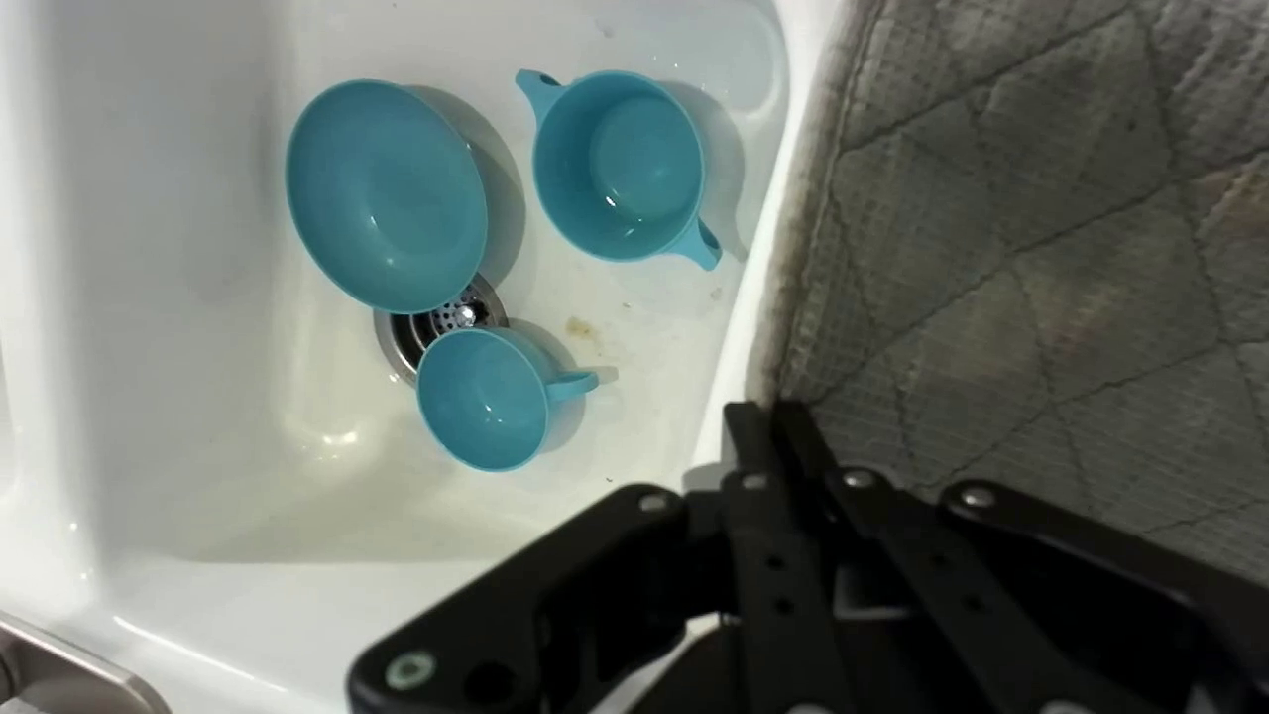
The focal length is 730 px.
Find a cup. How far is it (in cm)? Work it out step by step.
Position in the image: (480, 398)
Edge pixels: (421, 361), (550, 429)
Size in the image = √((550 − 421)² + (429 − 361)²) = 146 px
Actual size ≈ 9.8 cm
Depth = focal length × actual size / size in the image = 730 × 9.8 / 146 = 49.0 cm
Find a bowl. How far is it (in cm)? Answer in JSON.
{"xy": [387, 193], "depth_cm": 48.0}
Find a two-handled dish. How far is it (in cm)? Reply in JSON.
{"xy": [620, 165], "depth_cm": 42.5}
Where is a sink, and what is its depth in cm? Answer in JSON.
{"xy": [179, 297], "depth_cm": 46.2}
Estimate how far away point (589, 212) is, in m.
0.42
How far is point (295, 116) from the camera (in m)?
0.48
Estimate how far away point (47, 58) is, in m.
0.36
